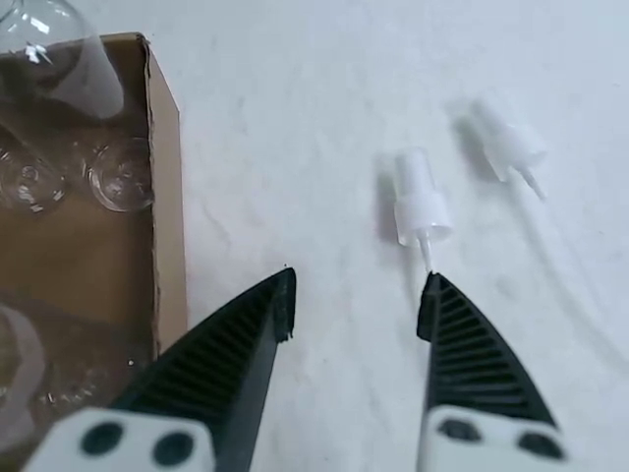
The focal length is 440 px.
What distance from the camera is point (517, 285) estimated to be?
0.19m

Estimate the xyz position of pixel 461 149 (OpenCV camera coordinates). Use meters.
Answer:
(0.068, -0.042, 0.219)

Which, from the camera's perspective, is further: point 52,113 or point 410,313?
point 410,313

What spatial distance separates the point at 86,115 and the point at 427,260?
0.14 meters

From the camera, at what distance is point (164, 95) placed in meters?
0.19

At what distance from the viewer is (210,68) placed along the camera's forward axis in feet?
0.78

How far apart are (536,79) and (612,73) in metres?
0.04

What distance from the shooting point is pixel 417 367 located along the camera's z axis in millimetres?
180

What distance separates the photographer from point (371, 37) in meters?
0.24

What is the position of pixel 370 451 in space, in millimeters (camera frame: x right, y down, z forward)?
(17, 82, 168)

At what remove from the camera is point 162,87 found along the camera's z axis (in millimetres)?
194

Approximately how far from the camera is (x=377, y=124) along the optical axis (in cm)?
22.4

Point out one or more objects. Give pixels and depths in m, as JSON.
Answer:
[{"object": "box", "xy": [164, 197], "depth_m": 0.168}]

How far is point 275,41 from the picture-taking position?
24.4 centimetres

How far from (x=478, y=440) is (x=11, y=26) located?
0.480ft

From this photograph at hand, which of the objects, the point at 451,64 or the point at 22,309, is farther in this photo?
the point at 451,64

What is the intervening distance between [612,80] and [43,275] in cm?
29.5

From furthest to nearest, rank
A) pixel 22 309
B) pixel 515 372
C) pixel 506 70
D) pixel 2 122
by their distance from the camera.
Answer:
1. pixel 506 70
2. pixel 22 309
3. pixel 2 122
4. pixel 515 372
